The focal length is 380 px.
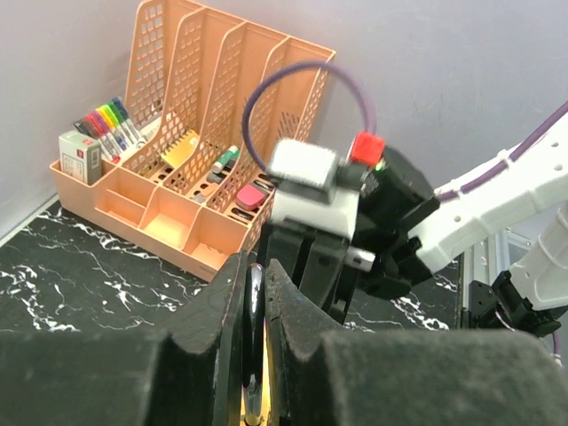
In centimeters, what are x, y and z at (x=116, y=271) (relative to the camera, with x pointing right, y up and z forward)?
(-25.8, -9.0, 57.5)

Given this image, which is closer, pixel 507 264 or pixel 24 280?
pixel 24 280

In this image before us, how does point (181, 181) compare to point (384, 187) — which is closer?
point (384, 187)

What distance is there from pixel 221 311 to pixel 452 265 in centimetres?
73.3

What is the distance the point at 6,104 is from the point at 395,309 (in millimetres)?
666

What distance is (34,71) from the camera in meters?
0.542

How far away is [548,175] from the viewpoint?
13.16 inches

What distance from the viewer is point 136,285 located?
0.566m

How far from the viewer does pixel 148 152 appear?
68.5 cm

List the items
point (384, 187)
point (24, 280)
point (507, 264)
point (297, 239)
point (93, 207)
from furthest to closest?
point (507, 264)
point (93, 207)
point (24, 280)
point (384, 187)
point (297, 239)

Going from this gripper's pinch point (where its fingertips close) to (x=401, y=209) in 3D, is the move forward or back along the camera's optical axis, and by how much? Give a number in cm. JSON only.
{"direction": "forward", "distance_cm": 16.5}

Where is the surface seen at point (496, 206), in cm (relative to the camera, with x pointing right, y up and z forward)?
(18.8, 0.6, 35.0)

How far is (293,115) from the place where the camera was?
2.395 feet

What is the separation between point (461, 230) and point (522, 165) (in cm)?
7.5

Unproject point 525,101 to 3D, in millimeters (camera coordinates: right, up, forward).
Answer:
(413, 190, 679)

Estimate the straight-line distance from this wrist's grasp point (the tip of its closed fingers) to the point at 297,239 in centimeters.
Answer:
10.8

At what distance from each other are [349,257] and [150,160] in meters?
0.539

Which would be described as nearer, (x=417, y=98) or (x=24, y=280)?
(x=24, y=280)

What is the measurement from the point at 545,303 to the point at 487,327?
127 mm

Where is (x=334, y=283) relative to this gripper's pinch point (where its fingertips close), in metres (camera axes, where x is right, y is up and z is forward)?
(0.044, -0.027, 0.105)

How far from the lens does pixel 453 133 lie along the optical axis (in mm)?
751

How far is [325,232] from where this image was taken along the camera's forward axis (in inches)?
10.53

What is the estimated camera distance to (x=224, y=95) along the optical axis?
2.269 feet

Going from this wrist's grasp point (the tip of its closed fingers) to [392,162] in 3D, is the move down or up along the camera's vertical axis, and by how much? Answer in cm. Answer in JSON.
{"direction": "up", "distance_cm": 5.9}

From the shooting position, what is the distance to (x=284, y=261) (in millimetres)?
255

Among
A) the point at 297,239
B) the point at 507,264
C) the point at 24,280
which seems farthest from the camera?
the point at 507,264

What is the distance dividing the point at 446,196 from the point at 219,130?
485 millimetres
